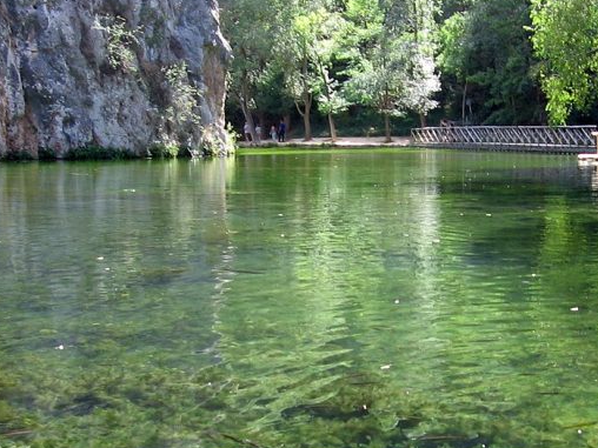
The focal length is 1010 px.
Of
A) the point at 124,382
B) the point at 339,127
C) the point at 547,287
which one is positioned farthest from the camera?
the point at 339,127

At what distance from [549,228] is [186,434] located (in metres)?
9.87

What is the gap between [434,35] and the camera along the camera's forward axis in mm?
63707

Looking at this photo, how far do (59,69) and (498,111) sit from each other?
27.6 metres

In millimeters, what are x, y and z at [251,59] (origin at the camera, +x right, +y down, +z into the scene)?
(-3054, -10675, 65965)

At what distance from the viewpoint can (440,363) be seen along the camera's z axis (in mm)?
6262

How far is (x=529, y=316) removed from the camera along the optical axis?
25.1ft

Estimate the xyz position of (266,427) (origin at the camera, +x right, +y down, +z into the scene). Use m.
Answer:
(-0.16, 1.02, 5.02)

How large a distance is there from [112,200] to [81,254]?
27.0 ft

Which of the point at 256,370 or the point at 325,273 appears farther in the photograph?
the point at 325,273

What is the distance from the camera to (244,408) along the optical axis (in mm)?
5377

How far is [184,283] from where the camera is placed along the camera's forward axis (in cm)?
956

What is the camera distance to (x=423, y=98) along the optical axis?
2473 inches

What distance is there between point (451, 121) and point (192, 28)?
22266mm

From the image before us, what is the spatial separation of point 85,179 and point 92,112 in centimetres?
1810

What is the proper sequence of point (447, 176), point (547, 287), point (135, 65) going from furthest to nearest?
point (135, 65) → point (447, 176) → point (547, 287)

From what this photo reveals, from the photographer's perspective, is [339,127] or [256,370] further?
[339,127]

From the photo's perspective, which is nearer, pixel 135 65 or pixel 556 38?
pixel 556 38

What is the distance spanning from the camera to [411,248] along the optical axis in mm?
11868

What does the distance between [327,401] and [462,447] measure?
1050 millimetres

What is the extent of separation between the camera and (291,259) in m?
11.2

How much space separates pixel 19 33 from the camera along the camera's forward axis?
43.2m

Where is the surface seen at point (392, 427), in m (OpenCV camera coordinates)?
(0.47, 1.02, 4.97)
